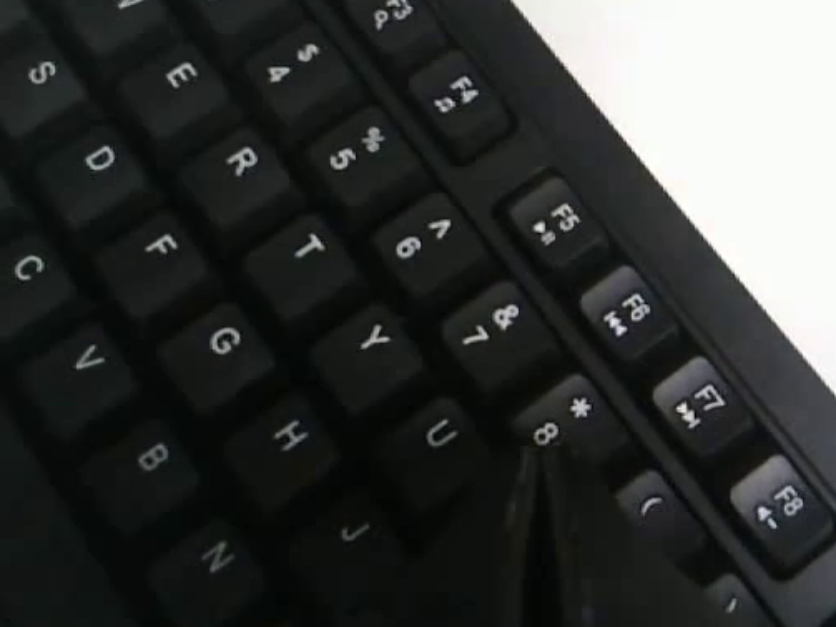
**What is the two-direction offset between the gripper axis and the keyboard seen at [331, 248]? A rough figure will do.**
3 centimeters to the left, 4 centimeters up

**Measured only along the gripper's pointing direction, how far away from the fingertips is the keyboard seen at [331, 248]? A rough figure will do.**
3 centimeters

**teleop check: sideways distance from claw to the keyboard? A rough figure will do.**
3 centimeters to the left

